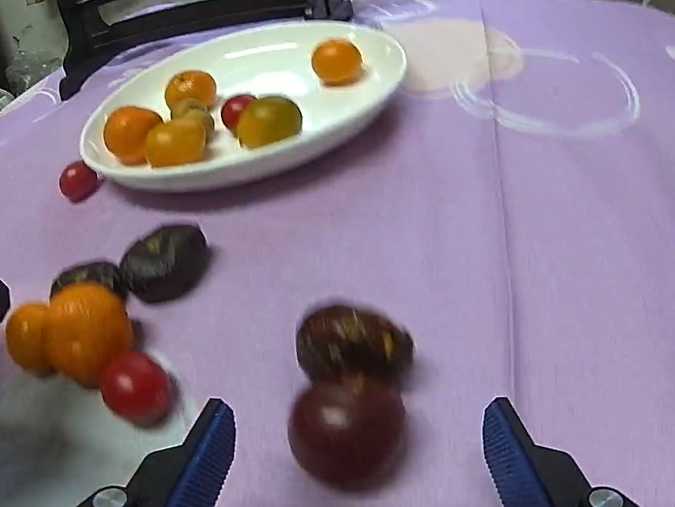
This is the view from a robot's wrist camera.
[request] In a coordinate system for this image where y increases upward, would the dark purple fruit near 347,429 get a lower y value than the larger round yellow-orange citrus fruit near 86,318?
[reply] yes
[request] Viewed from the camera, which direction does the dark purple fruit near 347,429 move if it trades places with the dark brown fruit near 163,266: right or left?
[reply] left
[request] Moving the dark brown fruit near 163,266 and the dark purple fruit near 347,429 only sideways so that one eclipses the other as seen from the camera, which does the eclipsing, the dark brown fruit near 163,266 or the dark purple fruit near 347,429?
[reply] the dark purple fruit
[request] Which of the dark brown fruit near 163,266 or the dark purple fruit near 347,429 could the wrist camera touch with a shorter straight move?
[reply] the dark purple fruit
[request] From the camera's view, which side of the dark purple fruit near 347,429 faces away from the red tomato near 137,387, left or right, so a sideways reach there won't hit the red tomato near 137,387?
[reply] right
